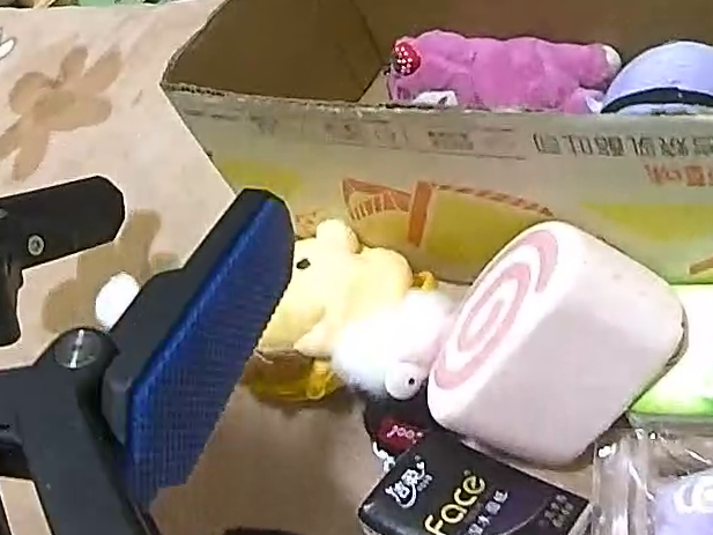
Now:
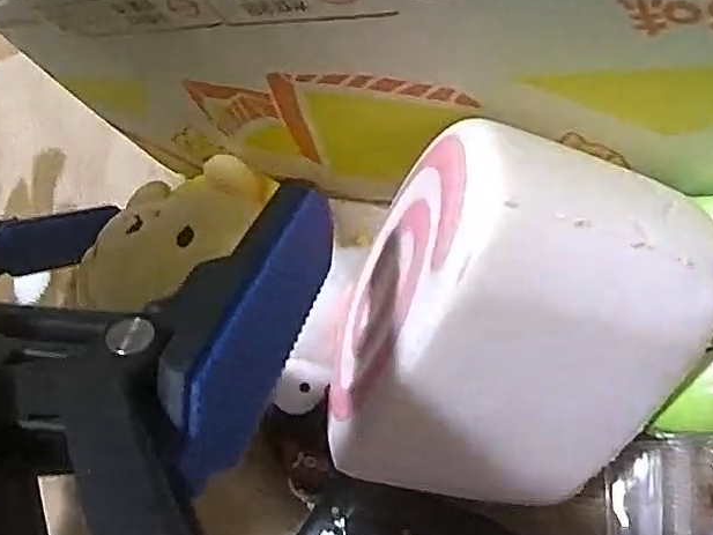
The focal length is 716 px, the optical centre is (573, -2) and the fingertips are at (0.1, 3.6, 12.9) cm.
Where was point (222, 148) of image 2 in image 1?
[342, 220]
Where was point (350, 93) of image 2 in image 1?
[471, 199]
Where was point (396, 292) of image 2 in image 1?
[498, 318]
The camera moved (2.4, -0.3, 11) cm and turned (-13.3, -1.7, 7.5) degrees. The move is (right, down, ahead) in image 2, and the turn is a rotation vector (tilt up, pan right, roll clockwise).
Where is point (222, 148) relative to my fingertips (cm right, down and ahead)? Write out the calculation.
Same point in image 1: (342, 220)
Lens distortion: too large to triangulate
Estimated depth ≈ 19.2 cm
Right of the camera ≈ -10.5 cm
Down from the camera ≈ 4.5 cm
Offset = (right, down, depth) − fingertips = (-10.5, 4.5, 19.2) − (0.1, 3.6, 12.9) = (-10.6, 0.9, 6.3) cm
Between the fingers? no
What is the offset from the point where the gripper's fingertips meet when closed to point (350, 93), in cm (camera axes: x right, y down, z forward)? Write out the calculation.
Same point in image 1: (471, 199)
Lens distortion: small
Without the rotation = (471, 199) rotated by (13.3, 1.7, -7.5) degrees = (511, 37)
Disparity in x = 511 − 350 = 161 px
Pixels from centre = 511 − 573 = -62 px
Depth = (focal length × move right − pixels from centre × move ahead) ÷ disparity = (716 × 2.4 − (-62) × 11) ÷ 161 = (1718.4 − (-682)) ÷ 161 = 2400.4 ÷ 161 = 14.9 cm
Right of the camera ≈ -4.8 cm
Down from the camera ≈ 2.1 cm
Offset = (right, down, depth) − fingertips = (-4.8, 2.1, 14.9) − (0.1, 3.6, 12.9) = (-4.9, -1.5, 2.0) cm
Between the fingers? no
